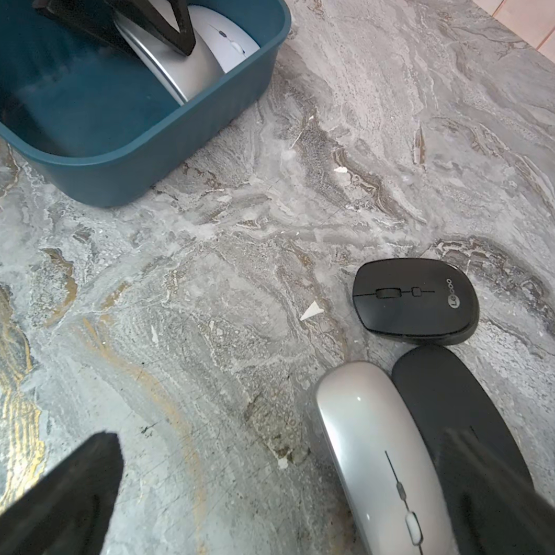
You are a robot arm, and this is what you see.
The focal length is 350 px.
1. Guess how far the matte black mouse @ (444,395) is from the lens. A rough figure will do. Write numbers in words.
Two hundred thirty-four millimetres.
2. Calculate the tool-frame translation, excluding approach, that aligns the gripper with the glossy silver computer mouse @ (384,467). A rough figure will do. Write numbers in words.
Right: fifty-eight millimetres / down: one hundred eight millimetres.
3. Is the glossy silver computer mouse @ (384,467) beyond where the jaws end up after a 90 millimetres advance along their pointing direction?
No.
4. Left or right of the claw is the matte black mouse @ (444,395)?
Right.
